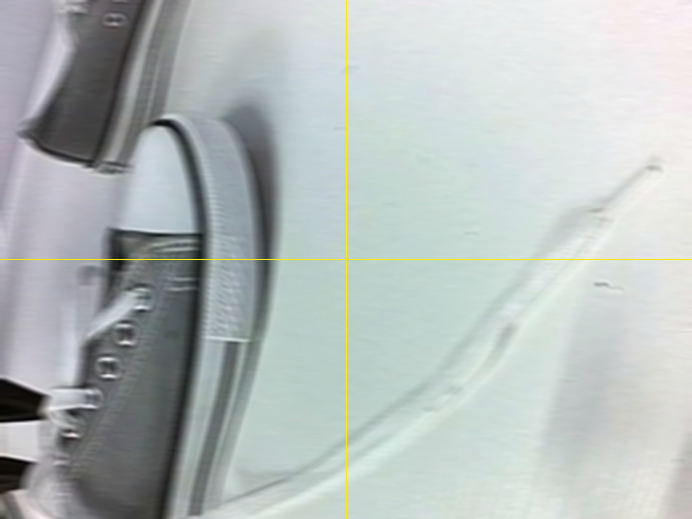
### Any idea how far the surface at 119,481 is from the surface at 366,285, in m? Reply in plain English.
Just about 0.132m.

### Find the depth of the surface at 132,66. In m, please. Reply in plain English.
0.360m or so.

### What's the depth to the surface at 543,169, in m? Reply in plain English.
About 0.166m from the camera.

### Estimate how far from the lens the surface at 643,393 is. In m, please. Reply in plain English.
About 0.134m from the camera.

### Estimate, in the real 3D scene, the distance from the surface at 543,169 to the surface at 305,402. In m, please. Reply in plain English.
It's about 0.118m.

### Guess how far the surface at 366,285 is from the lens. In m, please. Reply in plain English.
Close to 0.211m.

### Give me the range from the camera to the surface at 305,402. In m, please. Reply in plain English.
The surface at 305,402 sits about 0.224m away.

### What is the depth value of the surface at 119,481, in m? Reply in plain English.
The surface at 119,481 sits about 0.236m away.

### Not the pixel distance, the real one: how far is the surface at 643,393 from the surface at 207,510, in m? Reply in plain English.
~0.190m

